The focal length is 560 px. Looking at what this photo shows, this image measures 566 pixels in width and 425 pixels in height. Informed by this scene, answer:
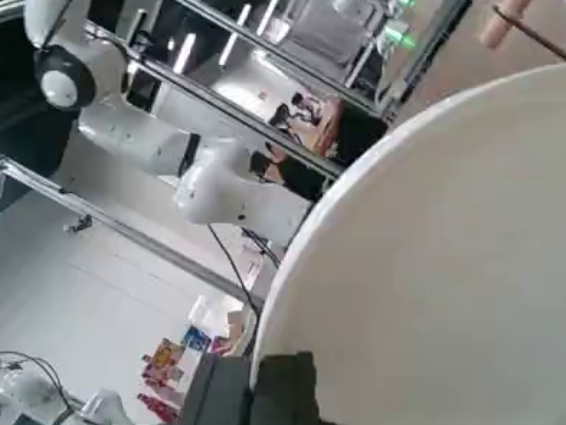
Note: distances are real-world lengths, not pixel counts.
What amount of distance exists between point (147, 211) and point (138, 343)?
1.669 meters

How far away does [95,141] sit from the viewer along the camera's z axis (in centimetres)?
111.4

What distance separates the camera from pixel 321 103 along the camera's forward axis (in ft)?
21.490

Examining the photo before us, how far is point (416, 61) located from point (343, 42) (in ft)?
15.075

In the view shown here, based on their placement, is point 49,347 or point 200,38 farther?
point 200,38

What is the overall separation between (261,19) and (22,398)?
19.914ft

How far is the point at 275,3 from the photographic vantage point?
6.940 m

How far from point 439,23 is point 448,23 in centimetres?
3.1

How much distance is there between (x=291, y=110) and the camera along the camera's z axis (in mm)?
6609

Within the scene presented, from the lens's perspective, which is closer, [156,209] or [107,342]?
[107,342]

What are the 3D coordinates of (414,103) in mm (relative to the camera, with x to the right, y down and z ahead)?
(362, -302, 1529)

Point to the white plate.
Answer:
(519, 306)

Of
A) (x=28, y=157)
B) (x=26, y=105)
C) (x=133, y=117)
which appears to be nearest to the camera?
(x=133, y=117)

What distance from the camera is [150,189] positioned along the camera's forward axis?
20.449 ft

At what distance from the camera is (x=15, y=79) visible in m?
5.257

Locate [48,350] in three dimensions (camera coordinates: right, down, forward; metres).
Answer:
(-1.986, 1.171, 4.737)

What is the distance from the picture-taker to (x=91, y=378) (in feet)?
15.467

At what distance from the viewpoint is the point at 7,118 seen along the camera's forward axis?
5.116 metres
